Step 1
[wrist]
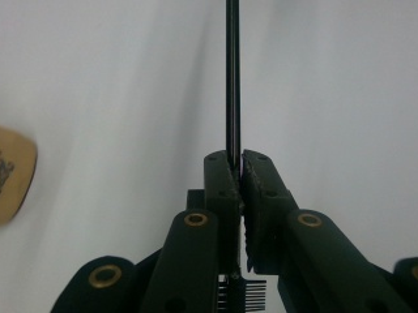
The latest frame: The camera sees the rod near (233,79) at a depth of 4 in.
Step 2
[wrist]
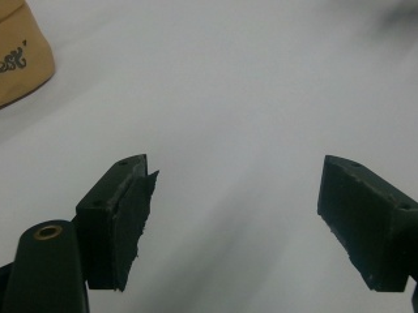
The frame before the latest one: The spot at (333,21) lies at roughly 9 in from the camera.
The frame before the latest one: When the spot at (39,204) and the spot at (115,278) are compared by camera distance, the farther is the spot at (39,204).
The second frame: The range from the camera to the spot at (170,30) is 11 in.
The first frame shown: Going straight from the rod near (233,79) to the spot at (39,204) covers 8 in.
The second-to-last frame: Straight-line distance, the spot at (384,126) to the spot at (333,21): 4 in.
